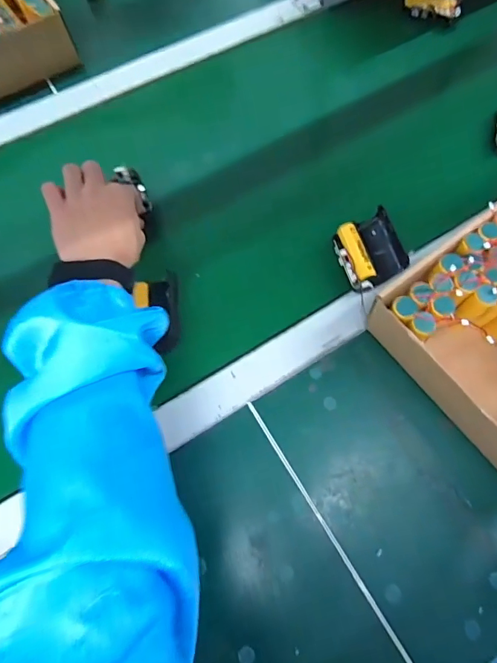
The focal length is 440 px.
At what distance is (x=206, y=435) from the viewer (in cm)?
43.1

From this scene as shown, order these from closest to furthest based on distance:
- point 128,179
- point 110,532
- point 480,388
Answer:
1. point 110,532
2. point 480,388
3. point 128,179

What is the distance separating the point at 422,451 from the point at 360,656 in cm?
17.9

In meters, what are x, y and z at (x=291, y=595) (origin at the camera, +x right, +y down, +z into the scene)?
(0.040, 0.233, 0.387)

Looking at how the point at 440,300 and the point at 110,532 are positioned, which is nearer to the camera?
the point at 110,532

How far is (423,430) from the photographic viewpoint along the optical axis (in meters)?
0.422

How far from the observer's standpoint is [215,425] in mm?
435

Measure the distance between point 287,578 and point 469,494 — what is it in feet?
0.606

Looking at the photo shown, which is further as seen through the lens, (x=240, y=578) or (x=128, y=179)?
(x=128, y=179)

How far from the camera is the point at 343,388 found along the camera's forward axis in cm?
44.3

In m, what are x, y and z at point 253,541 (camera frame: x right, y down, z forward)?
(0.007, 0.192, 0.404)

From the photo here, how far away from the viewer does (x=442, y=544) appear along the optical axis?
1.275 ft

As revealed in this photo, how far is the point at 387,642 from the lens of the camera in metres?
0.367

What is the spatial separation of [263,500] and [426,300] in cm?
24.0

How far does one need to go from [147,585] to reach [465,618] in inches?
11.46

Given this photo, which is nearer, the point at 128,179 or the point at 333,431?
the point at 333,431

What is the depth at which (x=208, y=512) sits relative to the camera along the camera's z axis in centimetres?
40.9

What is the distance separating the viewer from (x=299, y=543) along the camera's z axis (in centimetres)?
40.1

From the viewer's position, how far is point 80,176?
424mm

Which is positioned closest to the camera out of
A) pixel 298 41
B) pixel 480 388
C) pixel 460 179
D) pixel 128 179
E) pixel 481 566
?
pixel 481 566

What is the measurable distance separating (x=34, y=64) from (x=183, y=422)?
1.595ft

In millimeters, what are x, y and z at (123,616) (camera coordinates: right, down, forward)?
(-61, 144, 229)

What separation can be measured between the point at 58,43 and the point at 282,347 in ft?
1.595
